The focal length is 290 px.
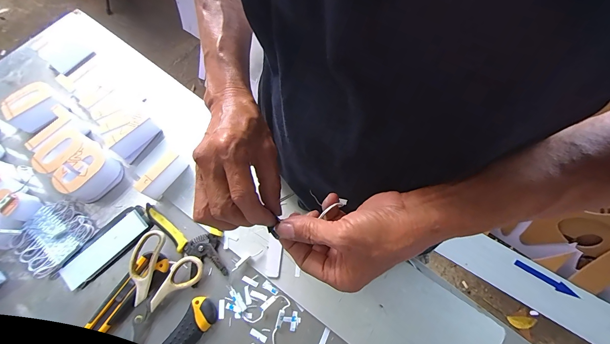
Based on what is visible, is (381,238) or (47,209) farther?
(47,209)

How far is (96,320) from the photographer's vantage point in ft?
1.315

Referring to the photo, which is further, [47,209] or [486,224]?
[47,209]

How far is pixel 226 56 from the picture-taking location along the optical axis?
0.303 m

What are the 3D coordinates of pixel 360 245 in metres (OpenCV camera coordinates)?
(0.043, 0.057, 0.223)

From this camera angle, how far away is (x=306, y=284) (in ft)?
1.384

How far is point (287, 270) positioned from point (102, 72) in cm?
51.4

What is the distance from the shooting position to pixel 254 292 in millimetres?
421

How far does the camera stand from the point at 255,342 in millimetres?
396

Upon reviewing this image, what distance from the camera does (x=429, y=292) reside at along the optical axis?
0.410 meters

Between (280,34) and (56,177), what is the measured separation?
0.443 metres

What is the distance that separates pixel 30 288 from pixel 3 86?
43.6 cm

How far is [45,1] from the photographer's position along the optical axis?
1.858 meters

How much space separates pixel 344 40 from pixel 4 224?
56.7 centimetres

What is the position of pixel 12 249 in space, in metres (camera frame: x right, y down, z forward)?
(-0.462, 0.122, 0.452)

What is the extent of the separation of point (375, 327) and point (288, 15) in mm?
393

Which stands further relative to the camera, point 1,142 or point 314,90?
point 1,142

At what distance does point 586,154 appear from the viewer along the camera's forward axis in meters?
0.236

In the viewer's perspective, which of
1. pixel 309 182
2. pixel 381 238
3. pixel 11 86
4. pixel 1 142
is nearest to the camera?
pixel 381 238

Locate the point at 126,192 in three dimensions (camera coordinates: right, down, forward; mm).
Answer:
(-312, 35, 499)

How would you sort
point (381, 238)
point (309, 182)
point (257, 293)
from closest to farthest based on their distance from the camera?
point (381, 238)
point (309, 182)
point (257, 293)

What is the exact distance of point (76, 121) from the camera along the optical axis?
0.514 m

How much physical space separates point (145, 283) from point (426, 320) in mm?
400
